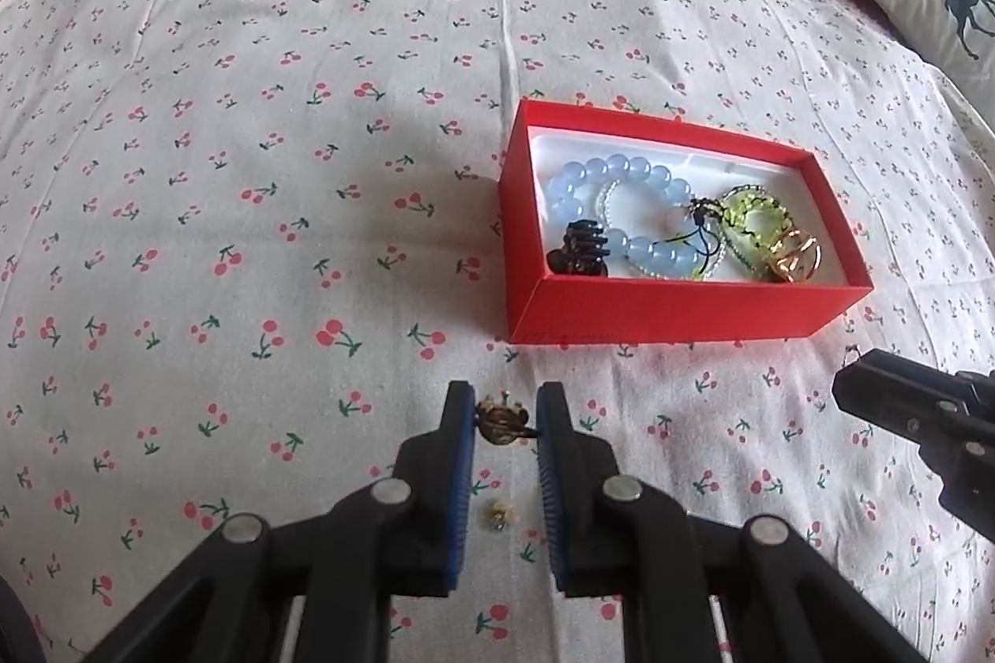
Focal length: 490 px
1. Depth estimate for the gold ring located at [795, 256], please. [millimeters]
200 mm
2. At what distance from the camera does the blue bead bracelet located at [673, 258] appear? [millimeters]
190 mm
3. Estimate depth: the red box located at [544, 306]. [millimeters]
176 mm
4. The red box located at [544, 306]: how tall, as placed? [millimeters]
43 mm
